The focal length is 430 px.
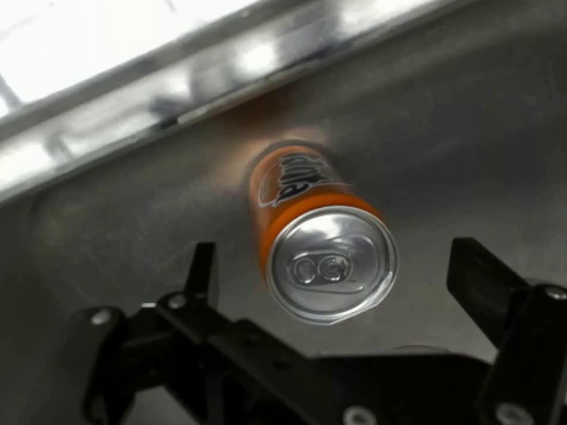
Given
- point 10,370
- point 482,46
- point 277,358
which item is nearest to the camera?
point 277,358

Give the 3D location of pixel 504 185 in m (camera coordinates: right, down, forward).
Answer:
(0.141, -0.018, 0.287)

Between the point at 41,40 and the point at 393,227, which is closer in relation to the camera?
the point at 41,40

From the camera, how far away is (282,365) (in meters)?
0.084

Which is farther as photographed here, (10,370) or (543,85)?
(543,85)

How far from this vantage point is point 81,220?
25.8 centimetres

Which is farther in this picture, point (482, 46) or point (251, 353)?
point (482, 46)

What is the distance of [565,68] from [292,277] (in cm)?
21.1

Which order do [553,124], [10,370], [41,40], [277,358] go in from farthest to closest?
[553,124], [10,370], [41,40], [277,358]

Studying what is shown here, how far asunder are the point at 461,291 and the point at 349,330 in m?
0.177

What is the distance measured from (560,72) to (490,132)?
0.048 m

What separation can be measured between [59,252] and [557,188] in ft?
1.045

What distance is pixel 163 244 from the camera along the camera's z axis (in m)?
0.276

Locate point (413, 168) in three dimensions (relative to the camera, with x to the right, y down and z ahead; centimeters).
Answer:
(8.1, -2.8, 27.7)

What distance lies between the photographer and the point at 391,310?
318mm

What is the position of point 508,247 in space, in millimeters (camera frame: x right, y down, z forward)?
(152, 23, 305)

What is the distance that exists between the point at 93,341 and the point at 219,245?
0.187 metres

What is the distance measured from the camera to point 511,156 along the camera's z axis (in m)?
0.280

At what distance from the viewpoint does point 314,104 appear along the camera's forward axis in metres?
0.253

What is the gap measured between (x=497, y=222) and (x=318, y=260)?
0.584ft

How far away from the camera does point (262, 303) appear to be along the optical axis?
0.304m

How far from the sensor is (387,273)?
178 mm

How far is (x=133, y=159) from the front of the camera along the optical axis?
0.252m
